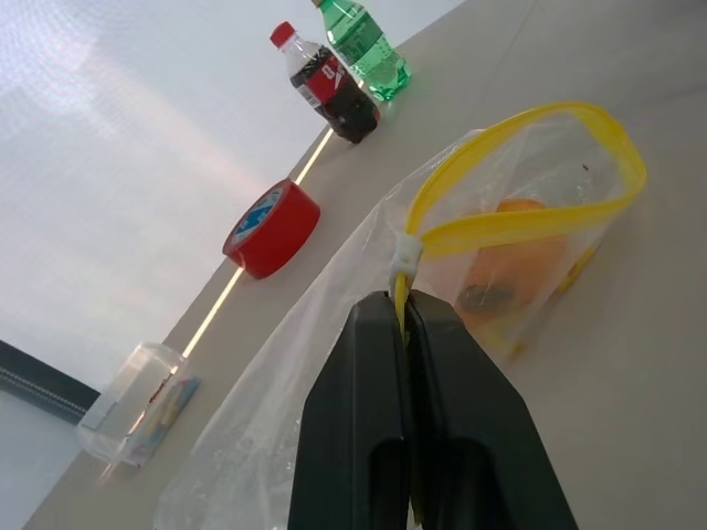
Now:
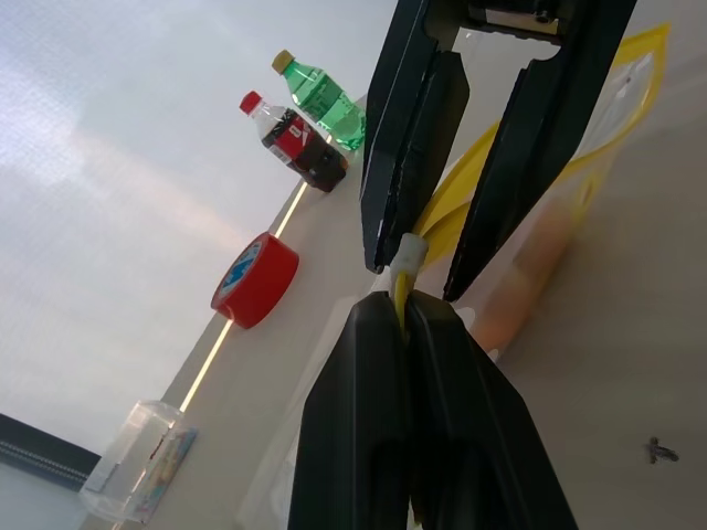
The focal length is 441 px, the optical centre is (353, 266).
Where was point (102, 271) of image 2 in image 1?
[109, 205]
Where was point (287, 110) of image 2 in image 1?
[322, 48]
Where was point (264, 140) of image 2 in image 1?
[293, 79]
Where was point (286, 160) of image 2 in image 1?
[315, 103]
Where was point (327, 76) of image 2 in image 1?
[368, 14]
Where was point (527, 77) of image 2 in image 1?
moved
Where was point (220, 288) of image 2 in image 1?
[233, 234]
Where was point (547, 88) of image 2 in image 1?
moved
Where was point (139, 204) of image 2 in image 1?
[152, 139]
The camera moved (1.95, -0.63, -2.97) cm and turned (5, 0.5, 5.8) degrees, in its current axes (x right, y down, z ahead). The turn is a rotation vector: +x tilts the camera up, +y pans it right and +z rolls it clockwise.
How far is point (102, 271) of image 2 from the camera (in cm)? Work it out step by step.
Same point in image 1: (109, 205)
Lens distortion: small
Corrected for the turn = (109, 205) rotated by (-5, -0.5, -5.8) degrees = (102, 269)
Parallax in y = 269 - 271 = -2 px, too small to triangulate
Depth by eye ~ 77.0 cm
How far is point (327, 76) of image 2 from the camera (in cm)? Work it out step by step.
Same point in image 1: (368, 14)
Lens distortion: small
Corrected for the turn = (368, 14) rotated by (-5, -0.5, -5.8) degrees = (341, 63)
Parallax in x = 341 - 327 = 14 px
Pixels from centre = 341 - 353 = -12 px
Depth = (focal length * move right - pixels from centre * move ahead) / parallax = (441 * 1.95 - (-12) * (-2.97)) / 14 = (859.95 - 35.64) / 14 = 824.31 / 14 = 58.9 cm
